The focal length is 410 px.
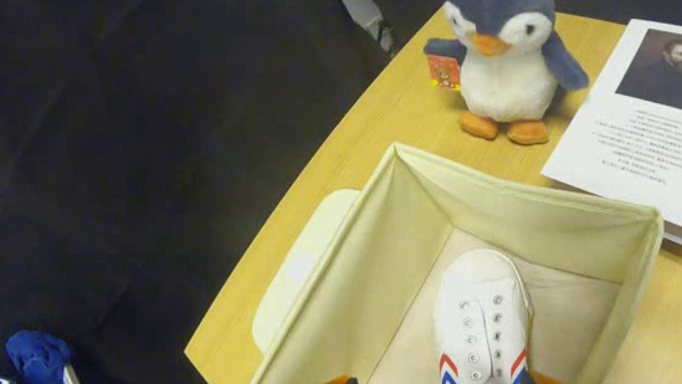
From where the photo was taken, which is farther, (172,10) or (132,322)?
(132,322)

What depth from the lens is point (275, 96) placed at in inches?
36.68

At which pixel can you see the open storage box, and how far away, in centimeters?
(375, 254), 31.3 centimeters

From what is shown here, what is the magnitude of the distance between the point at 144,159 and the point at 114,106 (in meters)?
0.153

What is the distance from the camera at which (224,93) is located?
0.858 metres

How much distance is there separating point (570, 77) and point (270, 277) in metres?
0.466

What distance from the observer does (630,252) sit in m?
0.219

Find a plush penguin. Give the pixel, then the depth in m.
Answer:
(504, 55), 0.332 m

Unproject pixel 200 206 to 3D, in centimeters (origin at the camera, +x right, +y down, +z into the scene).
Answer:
(-34.1, 3.5, 94.4)

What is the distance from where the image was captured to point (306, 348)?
27.7 centimetres

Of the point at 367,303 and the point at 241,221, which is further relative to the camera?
the point at 241,221

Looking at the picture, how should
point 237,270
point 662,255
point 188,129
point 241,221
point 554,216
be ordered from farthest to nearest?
point 241,221 > point 188,129 > point 237,270 > point 662,255 > point 554,216

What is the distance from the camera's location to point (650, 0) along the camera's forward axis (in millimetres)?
408

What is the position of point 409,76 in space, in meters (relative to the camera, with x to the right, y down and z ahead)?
(0.099, -0.209, 0.612)

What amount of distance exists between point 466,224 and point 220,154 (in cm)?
70.0

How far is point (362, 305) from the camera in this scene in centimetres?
32.0

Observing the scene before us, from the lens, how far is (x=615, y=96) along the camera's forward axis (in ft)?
1.063

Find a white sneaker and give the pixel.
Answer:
(481,353)

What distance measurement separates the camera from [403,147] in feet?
0.954

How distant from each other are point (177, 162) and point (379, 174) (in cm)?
69.6
